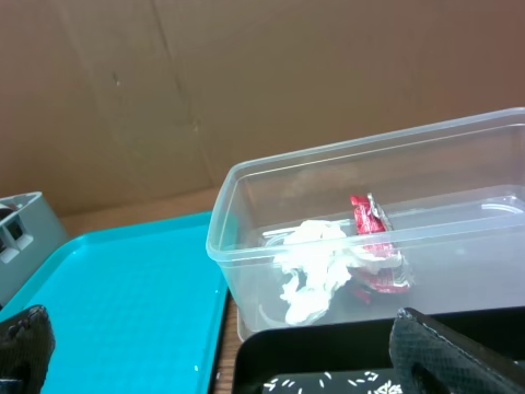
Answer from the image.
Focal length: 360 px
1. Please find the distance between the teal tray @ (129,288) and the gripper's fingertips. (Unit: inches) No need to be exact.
15 inches
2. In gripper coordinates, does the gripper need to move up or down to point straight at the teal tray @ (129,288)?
down
